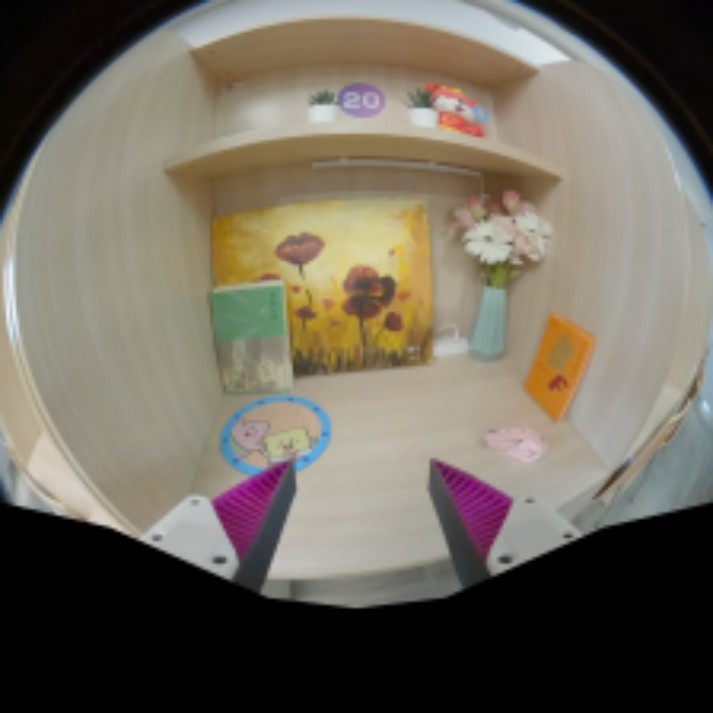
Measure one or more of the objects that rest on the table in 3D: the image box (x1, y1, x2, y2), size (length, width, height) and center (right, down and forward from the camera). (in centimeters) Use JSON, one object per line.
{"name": "pink scrunchie", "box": [484, 427, 547, 462], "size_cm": [12.3, 4.4, 3.8], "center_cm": [27.9, 15.3, 40.9]}

